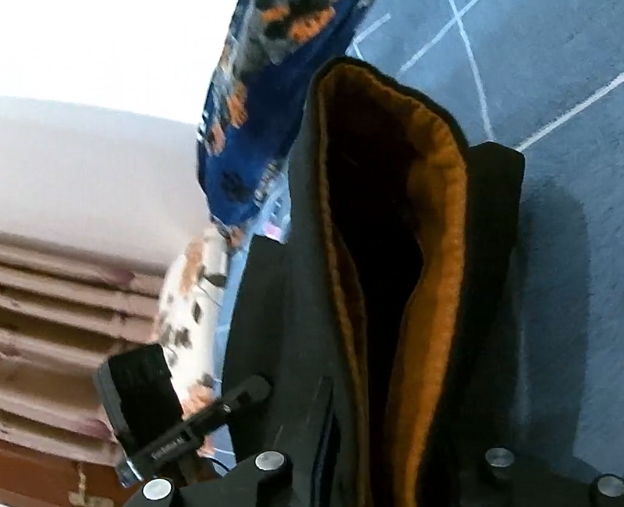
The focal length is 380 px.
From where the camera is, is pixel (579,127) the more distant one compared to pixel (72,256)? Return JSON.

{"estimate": false}

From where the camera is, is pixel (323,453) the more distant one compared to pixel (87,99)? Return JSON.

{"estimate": false}

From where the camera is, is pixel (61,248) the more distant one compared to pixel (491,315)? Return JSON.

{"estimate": true}

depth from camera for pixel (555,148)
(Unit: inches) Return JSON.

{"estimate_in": 4.2}

